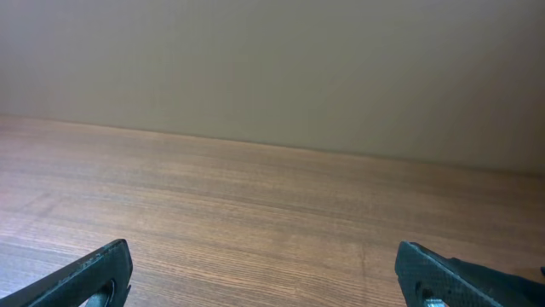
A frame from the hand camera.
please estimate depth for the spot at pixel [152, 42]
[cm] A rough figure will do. 58
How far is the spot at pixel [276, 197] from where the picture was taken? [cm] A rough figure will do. 46
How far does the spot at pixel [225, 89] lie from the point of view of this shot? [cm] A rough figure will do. 60
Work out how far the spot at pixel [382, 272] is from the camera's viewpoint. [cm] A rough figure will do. 33
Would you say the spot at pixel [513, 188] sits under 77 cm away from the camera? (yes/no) yes
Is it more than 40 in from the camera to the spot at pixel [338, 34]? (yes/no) no
